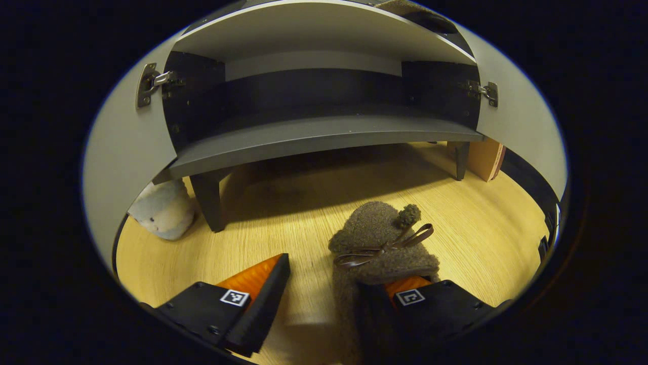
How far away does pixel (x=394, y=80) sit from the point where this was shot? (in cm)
36.4 centimeters
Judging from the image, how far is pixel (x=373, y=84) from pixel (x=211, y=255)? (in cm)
57.3 centimeters
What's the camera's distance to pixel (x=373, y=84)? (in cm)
37.6 centimeters
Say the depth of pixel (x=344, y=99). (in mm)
415 millimeters
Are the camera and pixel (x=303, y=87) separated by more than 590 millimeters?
No
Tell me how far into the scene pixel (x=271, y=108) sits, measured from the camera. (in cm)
38.9 centimeters
